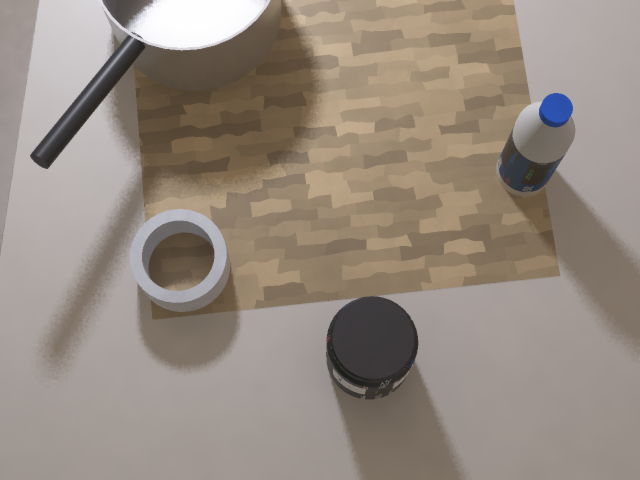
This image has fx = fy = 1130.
Input: the bottle @ (536, 145) further from lens than the spot at (238, 17)
(yes/no)
Output: No.
Input: Tell me how far it is between the bottle @ (536, 145) and the jar @ (371, 347).
Output: 25.7 centimeters.
Input: From where this photo was taken, how far away is the jar @ (371, 347)?
Output: 107.5 centimeters.
